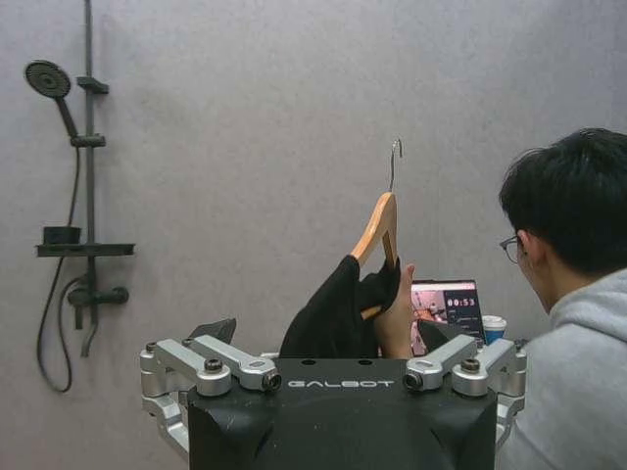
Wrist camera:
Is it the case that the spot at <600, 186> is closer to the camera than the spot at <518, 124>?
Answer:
yes
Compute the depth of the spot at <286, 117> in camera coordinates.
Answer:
4.4 ft
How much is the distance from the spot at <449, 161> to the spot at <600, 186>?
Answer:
3.1 ft
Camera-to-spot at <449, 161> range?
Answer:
4.4 ft
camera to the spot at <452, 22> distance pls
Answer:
4.4 ft
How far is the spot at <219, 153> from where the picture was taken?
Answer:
4.4 ft
